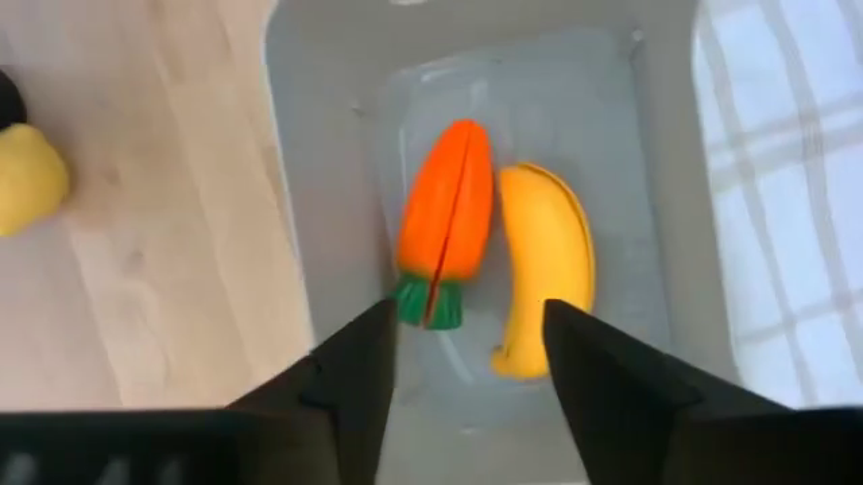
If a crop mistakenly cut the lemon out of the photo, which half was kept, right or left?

right

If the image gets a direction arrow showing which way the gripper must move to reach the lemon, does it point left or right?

left

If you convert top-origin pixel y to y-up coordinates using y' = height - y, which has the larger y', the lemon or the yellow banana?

the lemon

